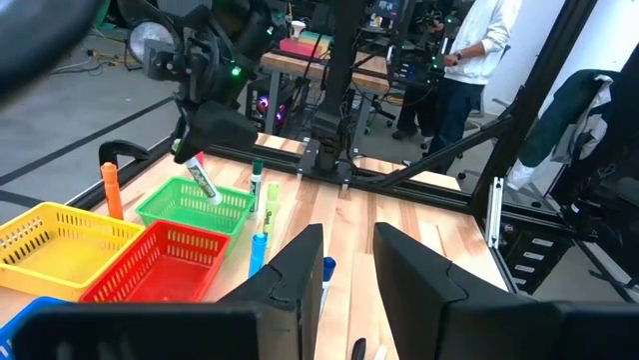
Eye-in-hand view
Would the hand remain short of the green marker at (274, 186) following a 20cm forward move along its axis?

Yes

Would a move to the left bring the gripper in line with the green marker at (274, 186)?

Yes

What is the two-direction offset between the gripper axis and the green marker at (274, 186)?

8.2cm left, 11.4cm down

